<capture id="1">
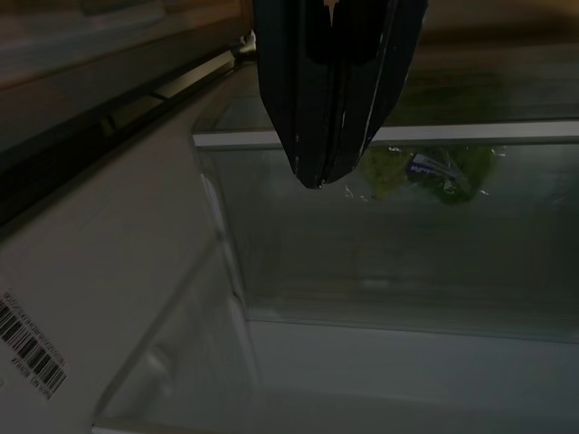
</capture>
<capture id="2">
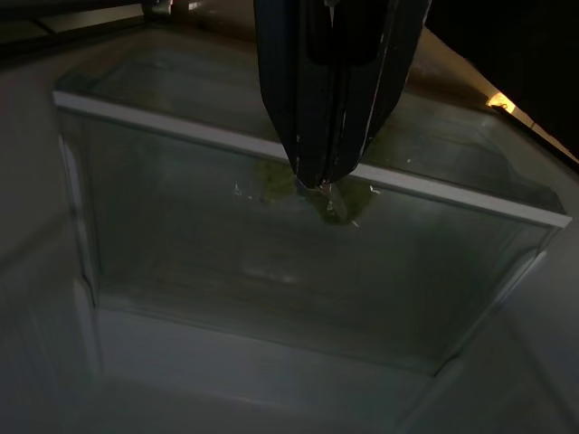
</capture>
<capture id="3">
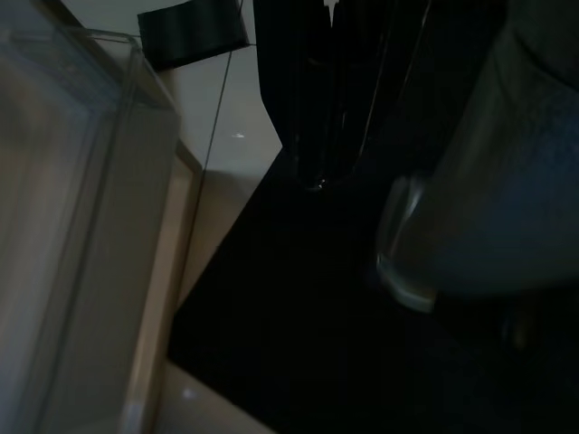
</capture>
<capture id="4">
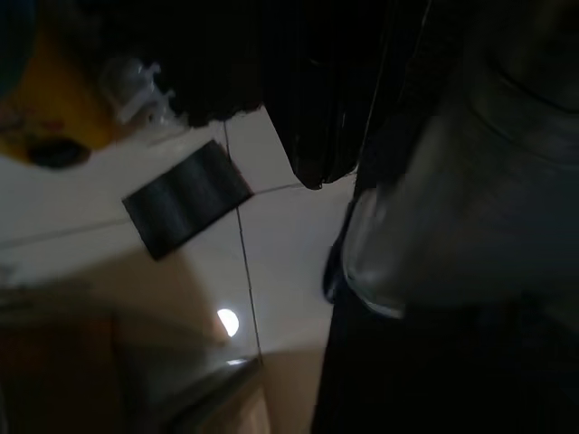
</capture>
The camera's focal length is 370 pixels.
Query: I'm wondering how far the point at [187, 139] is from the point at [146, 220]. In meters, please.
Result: Approx. 0.184 m
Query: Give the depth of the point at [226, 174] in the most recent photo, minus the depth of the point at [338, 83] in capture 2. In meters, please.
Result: 0.667 m
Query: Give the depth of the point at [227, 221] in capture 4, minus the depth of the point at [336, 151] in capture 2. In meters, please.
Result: 0.645 m
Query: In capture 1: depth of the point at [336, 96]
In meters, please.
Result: Approx. 0.075 m
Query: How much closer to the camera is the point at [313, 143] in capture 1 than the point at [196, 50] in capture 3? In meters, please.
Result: 0.756 m
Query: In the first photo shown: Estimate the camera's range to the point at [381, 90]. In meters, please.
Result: Approx. 0.075 m
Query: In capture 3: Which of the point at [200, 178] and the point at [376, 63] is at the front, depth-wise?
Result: The point at [376, 63]
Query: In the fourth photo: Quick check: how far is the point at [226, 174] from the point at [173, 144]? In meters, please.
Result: Approx. 0.120 m
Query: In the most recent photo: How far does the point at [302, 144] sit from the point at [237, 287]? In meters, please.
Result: Approx. 0.675 m
